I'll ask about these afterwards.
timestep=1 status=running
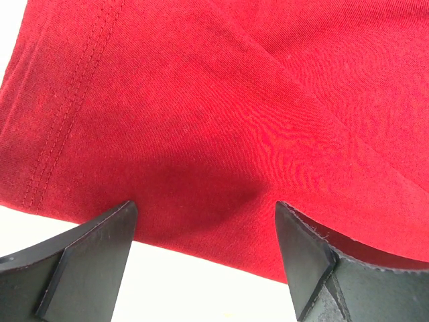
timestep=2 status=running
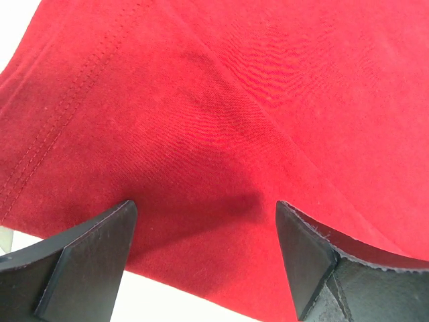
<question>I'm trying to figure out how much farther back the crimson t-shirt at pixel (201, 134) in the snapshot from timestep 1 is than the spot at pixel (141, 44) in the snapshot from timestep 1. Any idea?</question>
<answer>0.021 metres</answer>
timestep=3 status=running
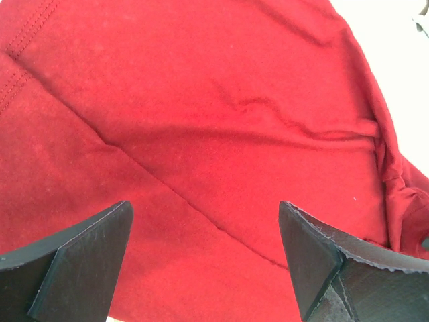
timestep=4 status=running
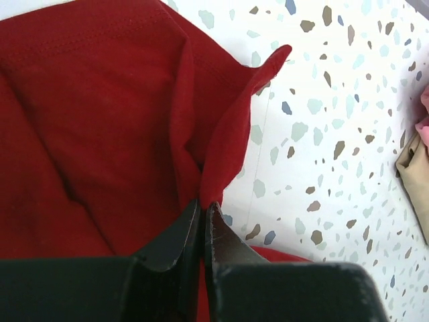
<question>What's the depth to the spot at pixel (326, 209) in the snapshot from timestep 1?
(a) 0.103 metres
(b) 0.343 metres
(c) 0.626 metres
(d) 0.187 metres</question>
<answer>(d)</answer>
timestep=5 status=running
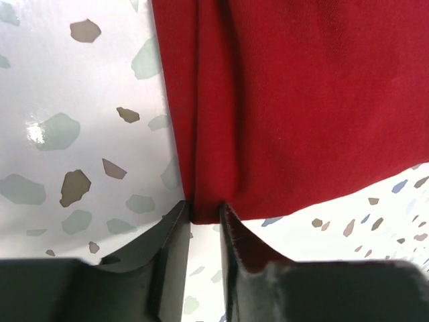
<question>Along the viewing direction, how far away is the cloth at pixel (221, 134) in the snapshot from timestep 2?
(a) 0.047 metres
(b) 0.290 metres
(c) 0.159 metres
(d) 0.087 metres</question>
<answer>(c)</answer>
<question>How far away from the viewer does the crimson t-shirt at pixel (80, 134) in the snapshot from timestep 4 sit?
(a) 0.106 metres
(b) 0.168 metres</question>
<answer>(b)</answer>
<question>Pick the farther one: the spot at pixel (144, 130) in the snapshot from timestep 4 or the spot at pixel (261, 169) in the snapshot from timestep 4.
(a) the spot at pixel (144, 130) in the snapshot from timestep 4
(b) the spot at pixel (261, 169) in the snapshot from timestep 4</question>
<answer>(b)</answer>
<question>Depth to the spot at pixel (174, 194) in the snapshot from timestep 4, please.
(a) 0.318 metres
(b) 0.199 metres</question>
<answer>(b)</answer>
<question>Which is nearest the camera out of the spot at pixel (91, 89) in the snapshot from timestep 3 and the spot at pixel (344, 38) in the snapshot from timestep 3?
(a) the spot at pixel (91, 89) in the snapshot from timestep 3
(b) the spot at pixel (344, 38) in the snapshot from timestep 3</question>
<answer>(a)</answer>
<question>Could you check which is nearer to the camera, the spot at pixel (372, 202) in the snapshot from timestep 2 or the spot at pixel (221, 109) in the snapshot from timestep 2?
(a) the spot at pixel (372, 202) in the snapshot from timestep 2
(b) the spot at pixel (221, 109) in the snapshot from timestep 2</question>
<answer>(b)</answer>
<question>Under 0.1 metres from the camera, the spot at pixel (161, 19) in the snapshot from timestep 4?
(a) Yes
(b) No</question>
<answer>(b)</answer>
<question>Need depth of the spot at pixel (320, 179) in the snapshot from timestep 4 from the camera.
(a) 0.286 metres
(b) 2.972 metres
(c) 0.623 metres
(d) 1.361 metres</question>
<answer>(a)</answer>
